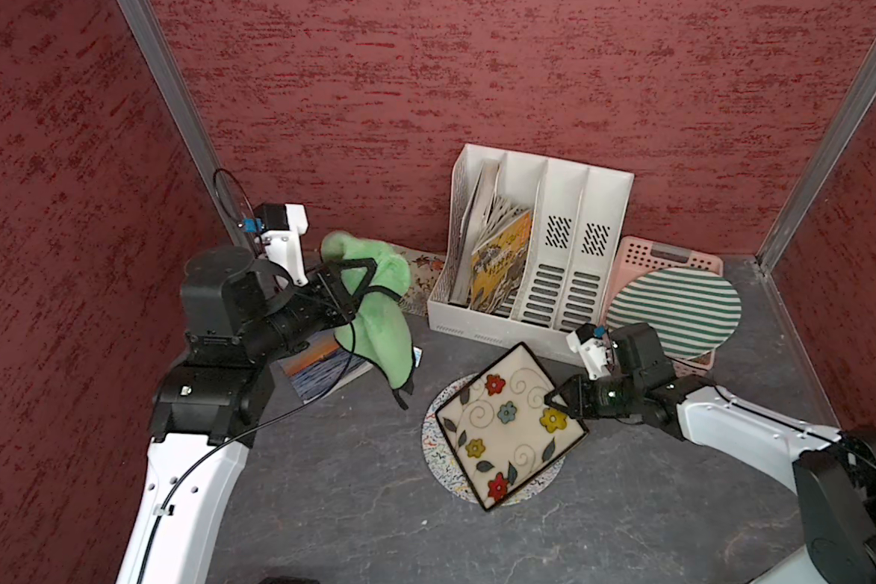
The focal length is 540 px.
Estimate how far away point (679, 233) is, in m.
1.229
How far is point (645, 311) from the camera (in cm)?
110.2
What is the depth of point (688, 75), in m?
0.938
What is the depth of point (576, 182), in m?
1.026
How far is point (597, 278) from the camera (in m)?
1.178
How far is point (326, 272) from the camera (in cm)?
55.7
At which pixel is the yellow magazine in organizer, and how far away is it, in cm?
(495, 266), 101.1 cm
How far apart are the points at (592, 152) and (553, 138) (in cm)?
8.9
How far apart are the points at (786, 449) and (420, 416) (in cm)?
62.1
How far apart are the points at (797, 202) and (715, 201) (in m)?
0.159
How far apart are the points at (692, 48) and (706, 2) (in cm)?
7.1
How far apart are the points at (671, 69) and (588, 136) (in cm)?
17.9
